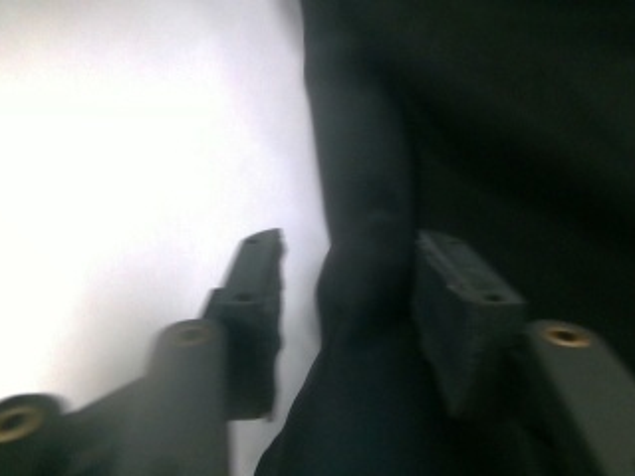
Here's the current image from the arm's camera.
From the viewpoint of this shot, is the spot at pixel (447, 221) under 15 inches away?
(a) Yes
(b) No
a
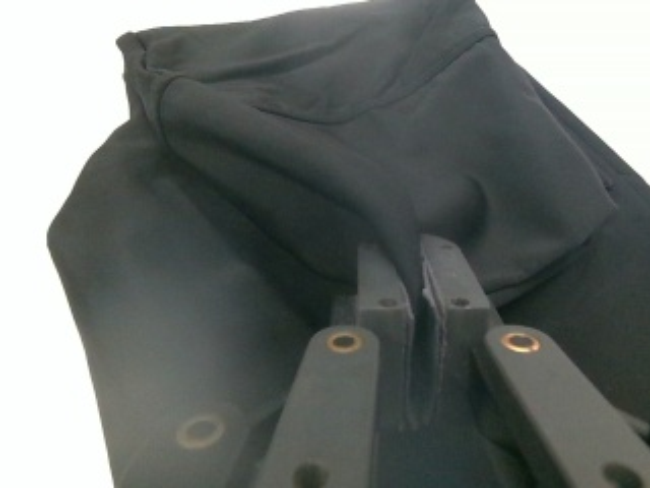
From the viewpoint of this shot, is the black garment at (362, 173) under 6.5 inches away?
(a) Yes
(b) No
a
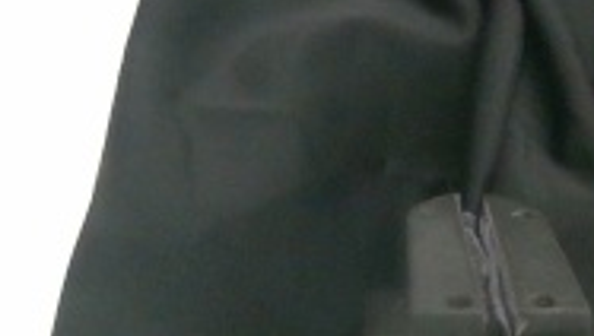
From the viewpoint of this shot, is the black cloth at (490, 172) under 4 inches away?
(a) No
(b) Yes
a
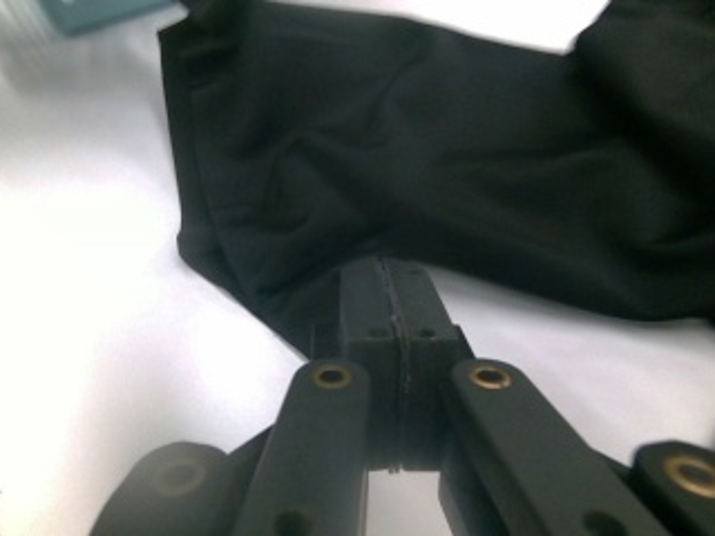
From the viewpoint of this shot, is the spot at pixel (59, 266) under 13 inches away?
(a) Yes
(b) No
a
